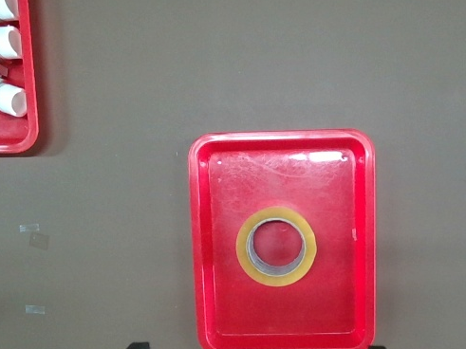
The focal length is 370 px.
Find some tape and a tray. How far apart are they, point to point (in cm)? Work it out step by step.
Tape: at (276, 274), depth ≈ 52.4 cm
Tray: at (218, 181), depth ≈ 55.5 cm
Difference across the image ≈ 16.2 cm
Depth difference = 55.5 - 52.4 = 3.1 cm
Straight-line distance = √(difference across the image² + depth difference²) = √(16.2² + 3.1²) = 16.5 cm
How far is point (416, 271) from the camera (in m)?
0.561
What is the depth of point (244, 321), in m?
0.574
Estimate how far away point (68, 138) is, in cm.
55.6
